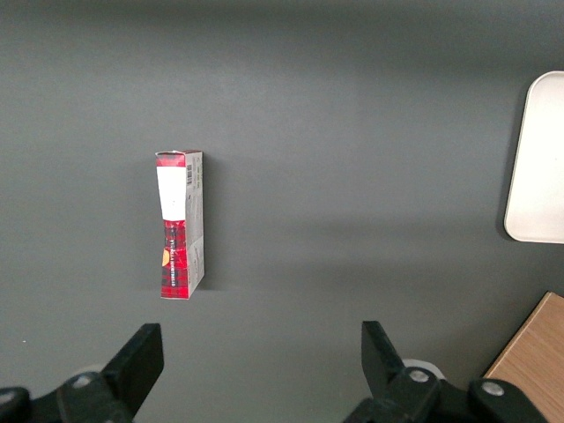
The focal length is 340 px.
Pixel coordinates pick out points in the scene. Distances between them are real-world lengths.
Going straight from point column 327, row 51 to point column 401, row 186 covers 23.1 cm.
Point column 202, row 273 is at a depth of 55.1 cm.
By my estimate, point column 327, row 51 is 49.5 cm from the camera.
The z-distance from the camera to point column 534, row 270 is 56.8 cm.
